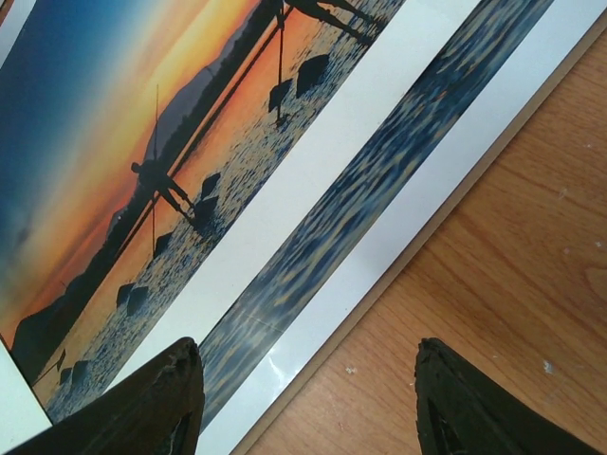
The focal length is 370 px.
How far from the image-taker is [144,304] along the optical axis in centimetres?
19.6

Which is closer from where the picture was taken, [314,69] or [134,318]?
[314,69]

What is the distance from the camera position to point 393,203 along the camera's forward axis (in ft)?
0.510

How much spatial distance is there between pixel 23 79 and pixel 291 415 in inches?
10.57

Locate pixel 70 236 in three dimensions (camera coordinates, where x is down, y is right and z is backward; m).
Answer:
(0.006, -0.138, -0.219)

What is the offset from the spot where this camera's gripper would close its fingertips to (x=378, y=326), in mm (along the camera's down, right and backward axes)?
(10, 30, -60)

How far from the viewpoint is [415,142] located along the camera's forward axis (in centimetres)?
15.3

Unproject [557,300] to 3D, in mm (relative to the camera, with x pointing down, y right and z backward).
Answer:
(28, 93, -134)

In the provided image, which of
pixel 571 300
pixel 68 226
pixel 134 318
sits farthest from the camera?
pixel 68 226

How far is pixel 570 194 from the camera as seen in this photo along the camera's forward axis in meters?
0.135

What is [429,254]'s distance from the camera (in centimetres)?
15.1

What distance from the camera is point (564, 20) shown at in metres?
0.137

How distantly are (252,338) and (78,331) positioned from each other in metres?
0.113

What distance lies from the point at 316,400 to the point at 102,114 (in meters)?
0.196

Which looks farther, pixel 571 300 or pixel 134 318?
pixel 134 318

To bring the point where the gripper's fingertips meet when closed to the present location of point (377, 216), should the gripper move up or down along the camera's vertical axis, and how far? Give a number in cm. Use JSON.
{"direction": "up", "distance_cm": 3.6}

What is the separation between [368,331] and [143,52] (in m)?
0.192

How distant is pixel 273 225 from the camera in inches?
6.82

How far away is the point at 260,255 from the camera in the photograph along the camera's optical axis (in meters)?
0.175

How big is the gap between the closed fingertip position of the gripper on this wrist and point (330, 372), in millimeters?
75

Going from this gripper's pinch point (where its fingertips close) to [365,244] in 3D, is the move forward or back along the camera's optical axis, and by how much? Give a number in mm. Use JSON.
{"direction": "forward", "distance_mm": 63}

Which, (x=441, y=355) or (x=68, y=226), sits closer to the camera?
(x=441, y=355)

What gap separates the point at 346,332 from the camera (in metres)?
0.160

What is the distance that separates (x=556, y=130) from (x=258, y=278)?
13.6 cm

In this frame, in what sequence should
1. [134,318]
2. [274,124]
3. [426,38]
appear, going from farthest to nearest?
[134,318]
[274,124]
[426,38]

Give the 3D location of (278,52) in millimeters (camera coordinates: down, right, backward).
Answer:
(-83, -12, -178)

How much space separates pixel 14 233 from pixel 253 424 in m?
0.197
